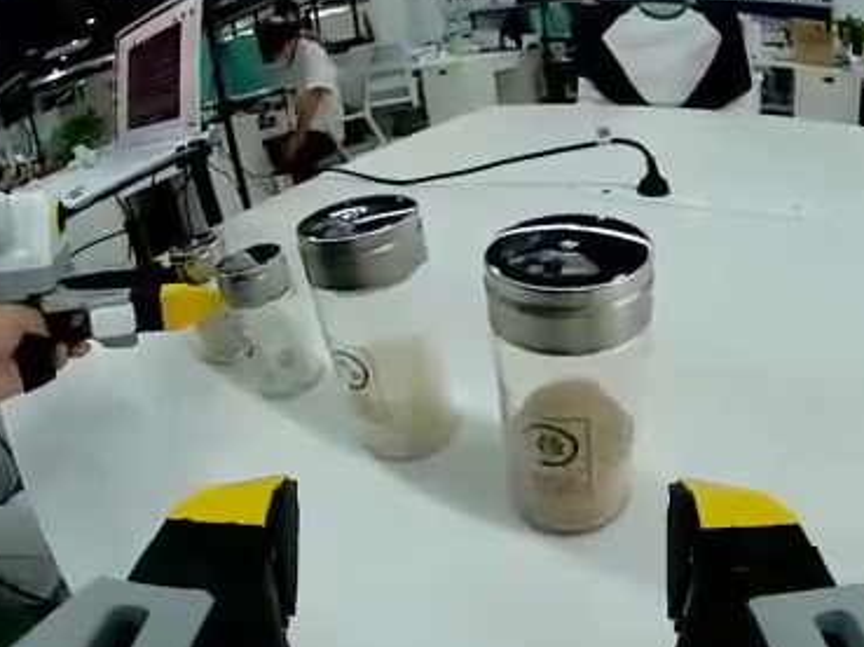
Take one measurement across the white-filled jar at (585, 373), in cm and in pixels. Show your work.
True span ≈ 4.7 cm
Edges: (499, 373), (645, 373)
Span in pixels = 645 - 499 = 146 px
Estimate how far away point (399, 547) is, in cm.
18.4
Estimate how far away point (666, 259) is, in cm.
38.4
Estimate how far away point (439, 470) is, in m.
0.223
